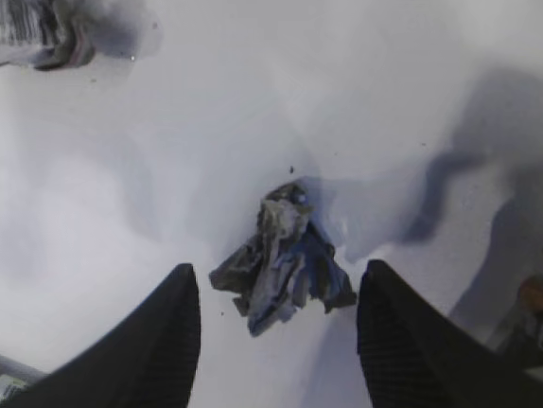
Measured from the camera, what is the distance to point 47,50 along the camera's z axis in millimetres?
109

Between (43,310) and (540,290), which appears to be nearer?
(540,290)

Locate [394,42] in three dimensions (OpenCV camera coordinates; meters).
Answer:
(0.033, -0.044, 0.123)

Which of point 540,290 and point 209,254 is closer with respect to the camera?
point 540,290

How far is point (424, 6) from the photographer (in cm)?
12.0

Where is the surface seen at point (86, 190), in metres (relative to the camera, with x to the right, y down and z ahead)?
(-0.055, -0.004, 0.139)

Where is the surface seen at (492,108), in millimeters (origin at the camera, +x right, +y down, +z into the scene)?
(61, -27, 127)

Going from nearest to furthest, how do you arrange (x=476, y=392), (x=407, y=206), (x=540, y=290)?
(x=476, y=392), (x=540, y=290), (x=407, y=206)

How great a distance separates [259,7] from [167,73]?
1.22 inches

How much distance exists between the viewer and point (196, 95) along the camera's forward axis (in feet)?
0.425

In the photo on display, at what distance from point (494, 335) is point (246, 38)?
0.118m

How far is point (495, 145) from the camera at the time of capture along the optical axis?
13.0cm

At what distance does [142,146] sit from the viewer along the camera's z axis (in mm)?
135

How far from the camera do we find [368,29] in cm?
12.2

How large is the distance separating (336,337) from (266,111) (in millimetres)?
75

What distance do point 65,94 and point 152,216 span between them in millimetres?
42

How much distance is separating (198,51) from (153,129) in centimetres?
2.5

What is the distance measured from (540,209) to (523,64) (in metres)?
0.042

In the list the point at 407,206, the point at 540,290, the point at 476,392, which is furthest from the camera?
the point at 407,206

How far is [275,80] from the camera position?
0.127 metres

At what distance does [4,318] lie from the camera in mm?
153

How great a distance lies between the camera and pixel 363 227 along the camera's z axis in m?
0.139
